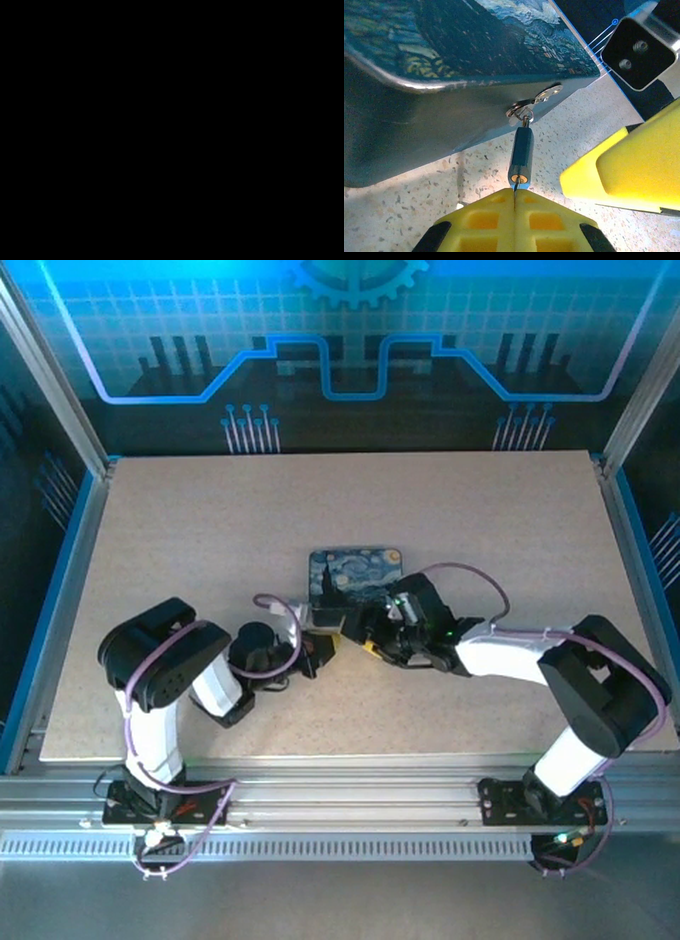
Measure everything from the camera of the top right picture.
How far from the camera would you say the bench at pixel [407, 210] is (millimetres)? 96
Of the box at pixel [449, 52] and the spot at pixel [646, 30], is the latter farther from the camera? Yes
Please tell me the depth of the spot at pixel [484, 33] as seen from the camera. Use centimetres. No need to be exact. 7
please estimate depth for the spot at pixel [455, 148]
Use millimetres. 117
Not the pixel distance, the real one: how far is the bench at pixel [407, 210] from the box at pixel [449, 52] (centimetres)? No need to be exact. 8
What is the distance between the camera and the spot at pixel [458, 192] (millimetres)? 116
